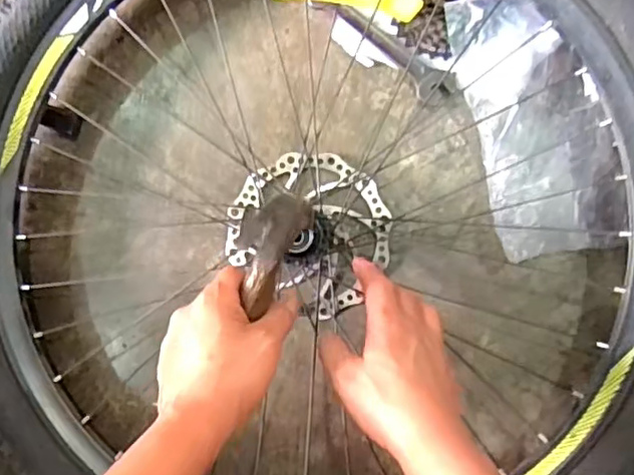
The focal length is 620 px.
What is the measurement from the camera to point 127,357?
597mm

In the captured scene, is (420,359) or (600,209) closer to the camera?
(420,359)

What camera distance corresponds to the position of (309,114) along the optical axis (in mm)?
585

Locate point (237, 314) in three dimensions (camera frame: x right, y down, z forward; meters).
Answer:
(-0.054, 0.052, 0.418)

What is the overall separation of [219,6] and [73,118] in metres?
0.177

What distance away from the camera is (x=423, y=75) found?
568mm

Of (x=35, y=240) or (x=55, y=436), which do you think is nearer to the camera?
(x=55, y=436)

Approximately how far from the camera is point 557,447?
50.4 cm

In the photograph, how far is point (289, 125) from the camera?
0.587m

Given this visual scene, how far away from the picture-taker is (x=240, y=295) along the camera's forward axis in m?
0.436

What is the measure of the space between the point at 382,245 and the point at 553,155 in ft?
0.540

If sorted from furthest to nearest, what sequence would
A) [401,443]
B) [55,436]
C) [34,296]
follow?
[34,296]
[55,436]
[401,443]

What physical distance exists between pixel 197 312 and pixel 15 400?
238mm

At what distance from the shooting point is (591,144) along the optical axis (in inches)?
21.96

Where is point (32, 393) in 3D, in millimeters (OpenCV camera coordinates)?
(-252, 138, 534)

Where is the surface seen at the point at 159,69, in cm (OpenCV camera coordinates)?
(-15.4, -16.4, 60.3)

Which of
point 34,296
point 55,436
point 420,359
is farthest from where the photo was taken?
point 34,296

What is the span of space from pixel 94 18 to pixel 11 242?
0.698ft

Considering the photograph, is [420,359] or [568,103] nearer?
[420,359]

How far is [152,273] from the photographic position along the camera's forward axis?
0.594m

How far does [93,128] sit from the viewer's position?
60.0 centimetres

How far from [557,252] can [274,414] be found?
29.7cm

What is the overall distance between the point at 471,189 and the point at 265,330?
0.263 metres
